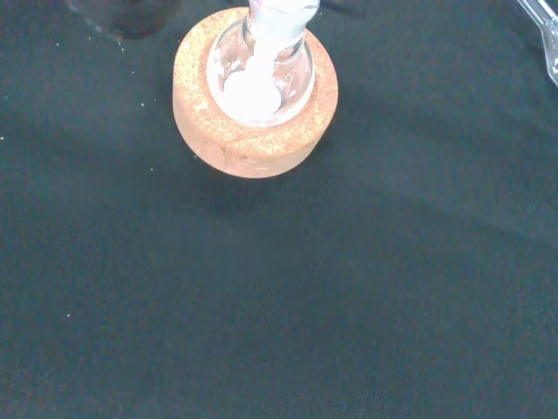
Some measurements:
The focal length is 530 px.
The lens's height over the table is 24.6 cm.
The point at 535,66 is 0.0 cm above the table.
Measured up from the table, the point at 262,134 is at 2.9 cm.
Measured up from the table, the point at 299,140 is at 2.8 cm.
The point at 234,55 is 4.5 cm above the table.
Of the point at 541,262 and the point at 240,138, the point at 541,262 is lower.
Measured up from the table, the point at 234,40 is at 5.0 cm.
